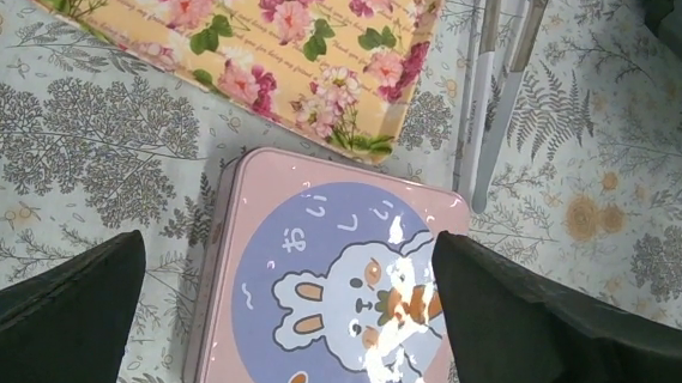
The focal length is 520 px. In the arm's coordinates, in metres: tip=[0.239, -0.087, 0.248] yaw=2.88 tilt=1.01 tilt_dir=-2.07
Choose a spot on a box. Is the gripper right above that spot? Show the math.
Box: at (326, 297)
Spot straight below the gripper: (175, 236)
Gap right in the picture ~ 0.091 m
Gap up in the picture ~ -0.039 m
Picture right, in the arm's axes = (cos(yaw), sin(yaw)) = (cos(2.88), sin(2.88)) = (-0.966, 0.259)
Picture up, in the arm's axes = (-sin(yaw), cos(yaw)) = (-0.259, -0.966)
Move = gap right * picture right + gap up * picture up = 0.091 * (-0.966, 0.259) + (-0.039) * (-0.259, -0.966) = (-0.078, 0.061) m
Target = tip + move = (0.239, -0.087) + (-0.078, 0.061) = (0.161, -0.026) m
Length of the move = sqrt((-0.078)**2 + 0.061**2) = 0.099 m
Lined up (within 0.02 m)? 0.099 >= 0.02, so no
